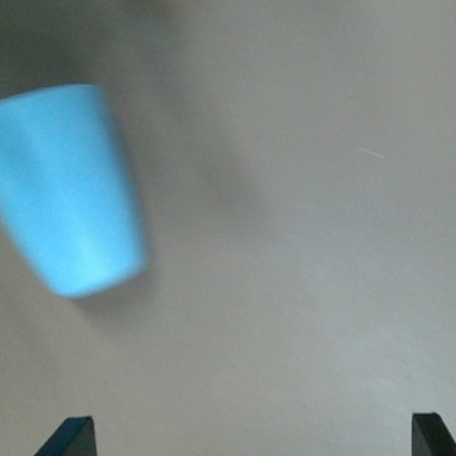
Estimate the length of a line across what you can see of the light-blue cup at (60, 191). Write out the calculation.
Real span ≈ 11.1 cm
Edges: (18, 96), (104, 289)
Span in the image = sqrt((104 - 18)^2 + (289 - 96)^2) = 211 px
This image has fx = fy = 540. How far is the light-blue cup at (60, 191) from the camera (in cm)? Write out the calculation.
Distance from the camera = focal length * real span / span in the image = 540 * 11.1 / 211 = 28.4 cm
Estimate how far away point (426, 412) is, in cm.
36.4
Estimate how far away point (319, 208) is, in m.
0.347
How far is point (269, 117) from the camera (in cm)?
33.9
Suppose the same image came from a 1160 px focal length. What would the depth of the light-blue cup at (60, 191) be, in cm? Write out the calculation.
Distance from the camera = focal length * real span / span in the image = 1160 * 11.1 / 211 = 61.0 cm
